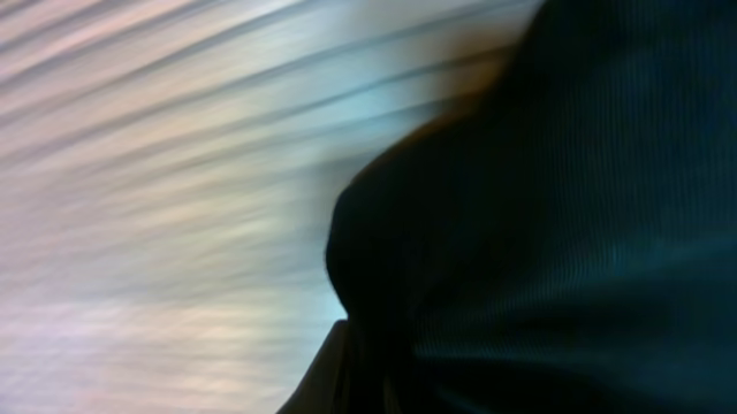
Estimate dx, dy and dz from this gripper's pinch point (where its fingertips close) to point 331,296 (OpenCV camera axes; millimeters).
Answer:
(-11, -6, 23)

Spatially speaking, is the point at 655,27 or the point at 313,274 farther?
the point at 313,274

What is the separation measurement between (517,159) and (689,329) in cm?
7.0

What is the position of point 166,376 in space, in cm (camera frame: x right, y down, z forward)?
(-7.9, 6.8, 14.7)

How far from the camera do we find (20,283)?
0.141m

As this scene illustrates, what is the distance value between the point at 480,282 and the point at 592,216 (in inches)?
1.33

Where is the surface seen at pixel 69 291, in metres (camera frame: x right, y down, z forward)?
(-0.110, 0.032, 0.138)

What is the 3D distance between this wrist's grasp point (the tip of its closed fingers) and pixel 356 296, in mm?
20

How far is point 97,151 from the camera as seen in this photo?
0.368 feet

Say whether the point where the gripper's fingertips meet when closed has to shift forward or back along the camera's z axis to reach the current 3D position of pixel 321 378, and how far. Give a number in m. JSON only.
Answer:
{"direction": "back", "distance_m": 0.031}

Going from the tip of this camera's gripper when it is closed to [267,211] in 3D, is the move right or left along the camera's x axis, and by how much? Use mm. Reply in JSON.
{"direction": "left", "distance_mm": 29}

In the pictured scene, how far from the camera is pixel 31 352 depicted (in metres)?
0.156

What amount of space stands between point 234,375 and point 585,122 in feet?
0.466

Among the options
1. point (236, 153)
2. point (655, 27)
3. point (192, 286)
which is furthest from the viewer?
point (192, 286)

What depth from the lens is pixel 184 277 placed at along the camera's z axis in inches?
4.94

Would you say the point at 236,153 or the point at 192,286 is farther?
the point at 192,286

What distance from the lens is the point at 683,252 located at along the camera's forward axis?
0.095 meters

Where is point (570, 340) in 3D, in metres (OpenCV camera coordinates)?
(0.061, 0.040, 0.110)

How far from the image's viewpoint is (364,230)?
4.16 inches

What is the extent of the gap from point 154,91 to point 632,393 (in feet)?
0.554

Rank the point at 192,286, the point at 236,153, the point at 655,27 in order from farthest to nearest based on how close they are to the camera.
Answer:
the point at 192,286 → the point at 236,153 → the point at 655,27

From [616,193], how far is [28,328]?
0.703 feet

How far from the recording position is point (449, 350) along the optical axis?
0.371ft

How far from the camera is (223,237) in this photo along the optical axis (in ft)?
0.382

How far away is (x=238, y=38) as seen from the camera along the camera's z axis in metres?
0.093

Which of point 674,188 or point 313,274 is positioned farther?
point 313,274

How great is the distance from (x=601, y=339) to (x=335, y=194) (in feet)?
0.290
